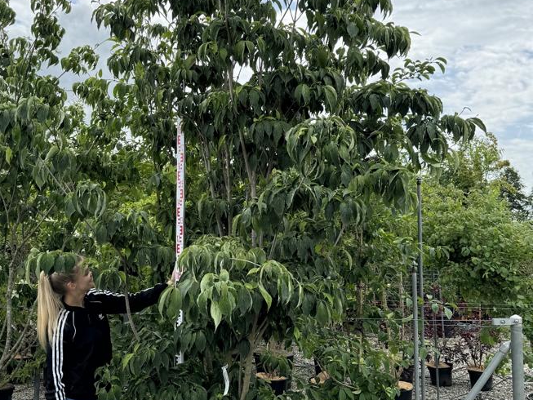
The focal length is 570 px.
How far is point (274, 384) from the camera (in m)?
6.379
